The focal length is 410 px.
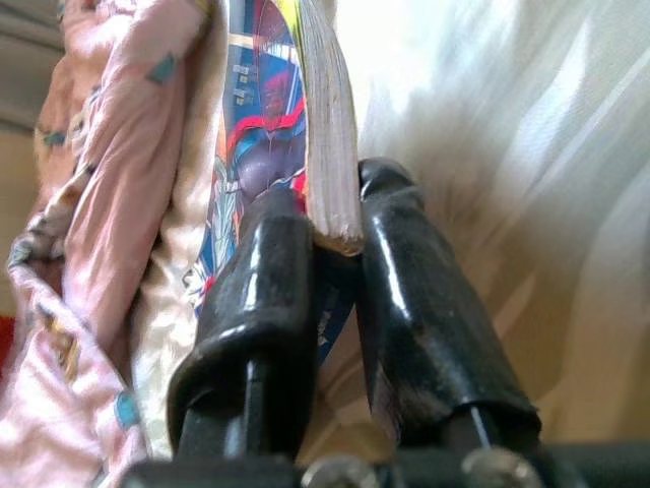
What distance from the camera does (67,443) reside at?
33.5cm

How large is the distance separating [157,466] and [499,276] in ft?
0.356

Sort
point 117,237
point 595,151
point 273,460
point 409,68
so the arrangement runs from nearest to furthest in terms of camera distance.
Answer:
1. point 273,460
2. point 595,151
3. point 409,68
4. point 117,237

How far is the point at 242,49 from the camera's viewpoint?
0.549 feet

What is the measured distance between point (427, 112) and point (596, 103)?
58 millimetres

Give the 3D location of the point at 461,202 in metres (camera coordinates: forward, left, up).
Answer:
(0.138, -0.048, 0.013)

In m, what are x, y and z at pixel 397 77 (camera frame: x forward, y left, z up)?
(0.172, -0.033, 0.070)

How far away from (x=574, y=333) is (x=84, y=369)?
0.393 metres

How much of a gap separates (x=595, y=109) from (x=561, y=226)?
34mm

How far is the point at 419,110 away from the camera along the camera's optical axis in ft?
0.519

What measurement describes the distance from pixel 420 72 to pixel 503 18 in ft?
0.113

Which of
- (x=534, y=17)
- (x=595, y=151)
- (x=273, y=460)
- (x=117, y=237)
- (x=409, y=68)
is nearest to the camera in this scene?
(x=273, y=460)

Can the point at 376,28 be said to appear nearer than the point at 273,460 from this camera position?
No

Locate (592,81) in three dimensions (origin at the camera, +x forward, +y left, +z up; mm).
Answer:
(112, -77, 45)

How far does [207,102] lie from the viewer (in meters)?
0.355

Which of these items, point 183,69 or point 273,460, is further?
point 183,69

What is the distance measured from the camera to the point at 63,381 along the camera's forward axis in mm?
358

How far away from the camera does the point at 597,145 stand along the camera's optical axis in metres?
0.109

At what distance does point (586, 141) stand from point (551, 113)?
0.56 inches

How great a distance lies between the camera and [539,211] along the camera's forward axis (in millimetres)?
117

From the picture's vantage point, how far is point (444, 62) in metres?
0.154

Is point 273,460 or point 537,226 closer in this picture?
point 273,460

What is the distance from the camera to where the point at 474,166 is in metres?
0.135
